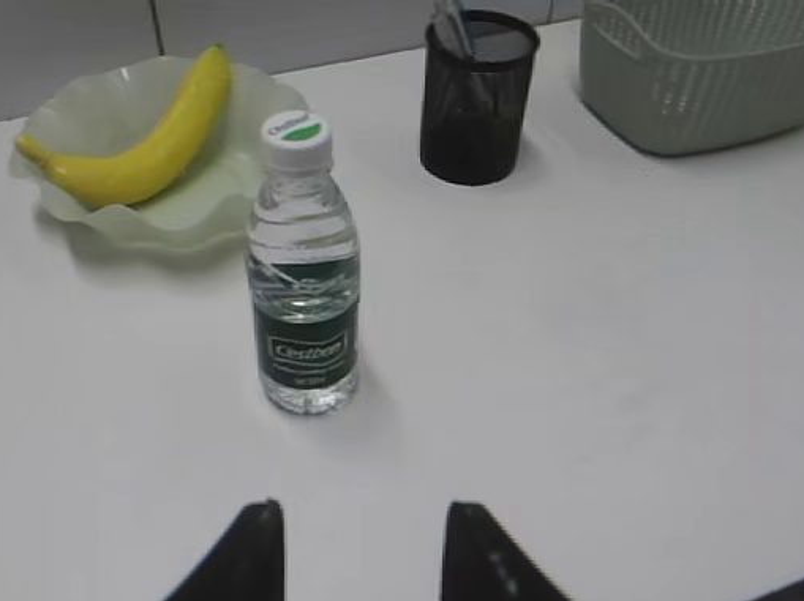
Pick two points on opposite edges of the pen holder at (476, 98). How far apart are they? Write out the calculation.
Physical size ≈ 7.6 cm
Opposite edges: (423, 94), (527, 101)
Apparent size = √((527 - 423)² + (101 - 94)²) = 104 px
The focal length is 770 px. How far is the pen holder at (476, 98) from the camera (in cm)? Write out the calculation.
Depth = focal length · physical size / apparent size = 770 · 7.6 / 104 = 56.3 cm
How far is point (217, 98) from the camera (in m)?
0.595
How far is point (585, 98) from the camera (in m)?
0.685
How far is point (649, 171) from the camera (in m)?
0.615
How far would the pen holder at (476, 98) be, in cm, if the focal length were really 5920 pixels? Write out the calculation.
Depth = focal length · physical size / apparent size = 5920 · 7.6 / 104 = 432.6 cm
